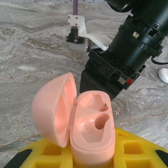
Of the small pale sticker at 135,34 and the pink charging case at 91,136, nearest the camera position is the pink charging case.
The distance between the lens and the point at 106,44 is 0.20 m.
In terms of distance to the camera, between the point at 153,22 and the point at 139,156 the larger belongs to the point at 153,22.
In the real scene, the pink charging case at 91,136 and the small pale sticker at 135,34 are separated by 0.14 m, point to point.
Relative to the camera, the point at 150,34 sits at a depth of 0.16 m.
From the viewpoint of this photo, the point at 158,112 is 0.30 m away.
The image puts the point at 7,56 at a depth of 0.28 m.
As far as I can tell, the point at 19,57 is 0.29 m from the camera.
